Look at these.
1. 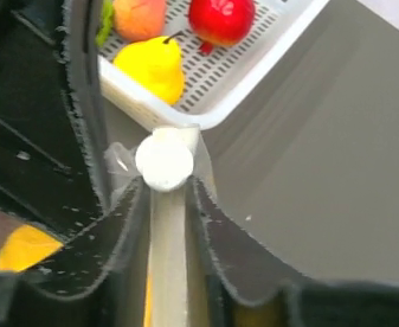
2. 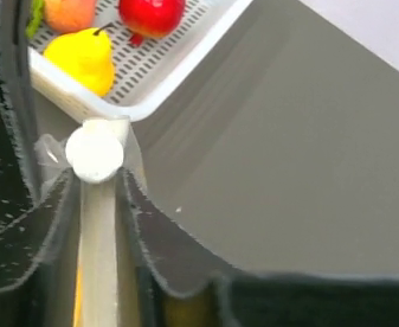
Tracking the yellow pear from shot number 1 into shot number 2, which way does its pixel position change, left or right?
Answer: left
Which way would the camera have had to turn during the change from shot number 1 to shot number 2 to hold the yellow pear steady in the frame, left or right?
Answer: left
